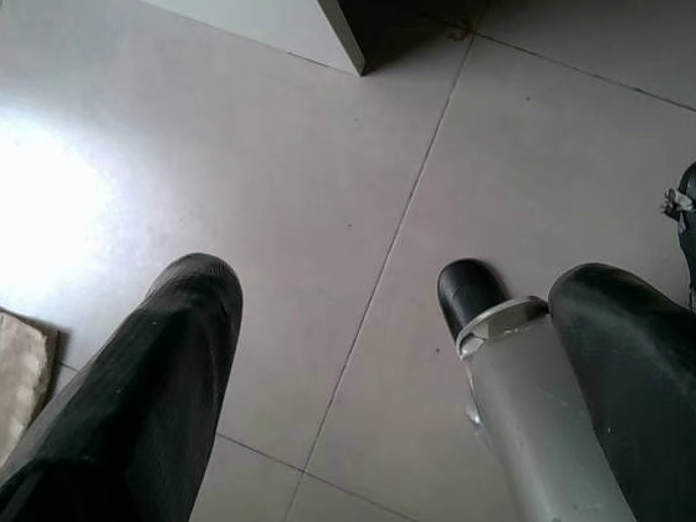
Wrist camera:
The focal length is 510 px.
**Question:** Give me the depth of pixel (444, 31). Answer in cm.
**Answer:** Pixel (444, 31) sits about 58.5 cm away.

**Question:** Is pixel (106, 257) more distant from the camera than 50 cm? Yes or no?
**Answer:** Yes.

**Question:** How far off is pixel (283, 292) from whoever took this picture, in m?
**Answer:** It's 0.651 m away.

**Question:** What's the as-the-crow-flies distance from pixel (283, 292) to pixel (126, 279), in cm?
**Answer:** 21.5 cm or so.

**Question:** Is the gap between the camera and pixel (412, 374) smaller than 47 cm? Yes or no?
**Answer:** No.

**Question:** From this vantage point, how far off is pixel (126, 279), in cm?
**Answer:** About 68.2 cm.

